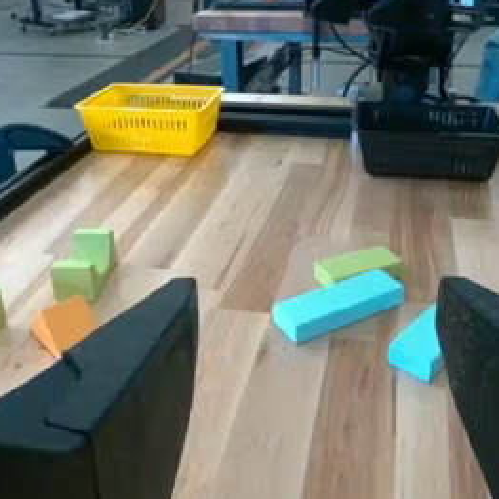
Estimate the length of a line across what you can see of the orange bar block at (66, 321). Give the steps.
Real size ≈ 3.7 cm
Endpoints: (40, 342), (88, 305)
Apparent size = √((88 - 40)² + (342 - 305)²) = 61 px
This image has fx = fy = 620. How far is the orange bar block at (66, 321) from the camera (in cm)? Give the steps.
Distance = focal length × real size / apparent size = 620 × 3.7 / 61 = 37.6 cm
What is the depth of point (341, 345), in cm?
39.5
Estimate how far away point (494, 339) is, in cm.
8.5
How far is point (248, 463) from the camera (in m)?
0.310
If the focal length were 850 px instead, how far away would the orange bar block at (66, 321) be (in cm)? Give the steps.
Distance = focal length × real size / apparent size = 850 × 3.7 / 61 = 51.6 cm
